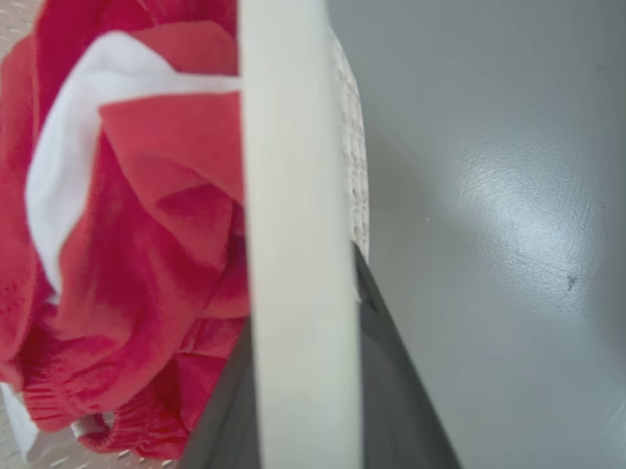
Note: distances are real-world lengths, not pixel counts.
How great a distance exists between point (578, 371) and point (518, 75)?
0.130m

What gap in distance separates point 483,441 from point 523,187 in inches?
4.75

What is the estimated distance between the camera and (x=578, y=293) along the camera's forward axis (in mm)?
174

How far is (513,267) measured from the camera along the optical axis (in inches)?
7.08

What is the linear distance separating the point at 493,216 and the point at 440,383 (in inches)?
3.27

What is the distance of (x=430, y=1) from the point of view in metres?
0.175

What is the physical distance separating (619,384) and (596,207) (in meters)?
0.076

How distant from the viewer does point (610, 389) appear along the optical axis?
175 millimetres

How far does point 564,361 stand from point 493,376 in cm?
3.1

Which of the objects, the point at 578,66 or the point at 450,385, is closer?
the point at 578,66

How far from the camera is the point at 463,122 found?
0.177m

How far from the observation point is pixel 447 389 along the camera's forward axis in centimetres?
19.7

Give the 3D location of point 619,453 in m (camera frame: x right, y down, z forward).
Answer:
(0.134, 0.096, 0.178)

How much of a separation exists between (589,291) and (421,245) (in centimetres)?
7.1

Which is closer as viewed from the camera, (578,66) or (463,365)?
(578,66)

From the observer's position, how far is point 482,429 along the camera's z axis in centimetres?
19.5

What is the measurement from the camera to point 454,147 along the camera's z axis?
0.589ft

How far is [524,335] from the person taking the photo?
0.599 ft

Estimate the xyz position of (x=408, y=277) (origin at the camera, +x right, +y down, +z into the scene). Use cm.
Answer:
(4.5, 2.0, 19.3)

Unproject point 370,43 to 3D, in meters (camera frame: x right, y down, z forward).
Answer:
(0.027, -0.089, 0.184)
